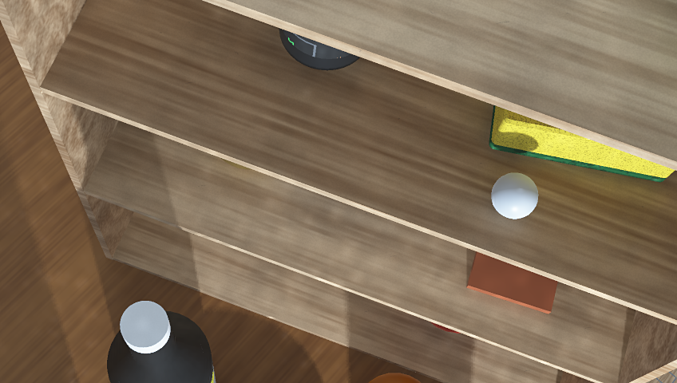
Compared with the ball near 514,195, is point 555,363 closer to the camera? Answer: no
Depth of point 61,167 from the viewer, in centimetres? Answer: ~95.4 centimetres
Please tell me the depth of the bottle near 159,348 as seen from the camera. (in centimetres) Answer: ~61.2 centimetres
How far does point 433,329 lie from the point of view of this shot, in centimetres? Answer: ~92.0 centimetres
